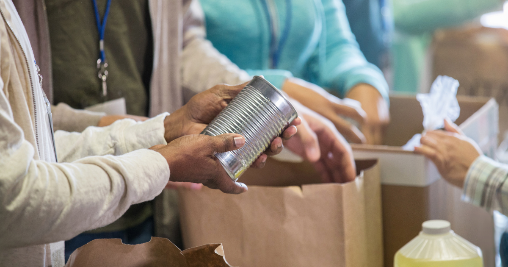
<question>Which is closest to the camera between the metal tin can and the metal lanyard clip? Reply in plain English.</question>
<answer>Between the metal tin can and the metal lanyard clip, the one that comes first in depth is the metal tin can.</answer>
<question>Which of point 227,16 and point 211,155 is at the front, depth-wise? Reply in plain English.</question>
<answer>Of point 227,16 and point 211,155, nearest the camera position is point 211,155.</answer>
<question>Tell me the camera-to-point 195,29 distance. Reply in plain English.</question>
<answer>From the lens, point 195,29 is about 1.199 meters away.</answer>
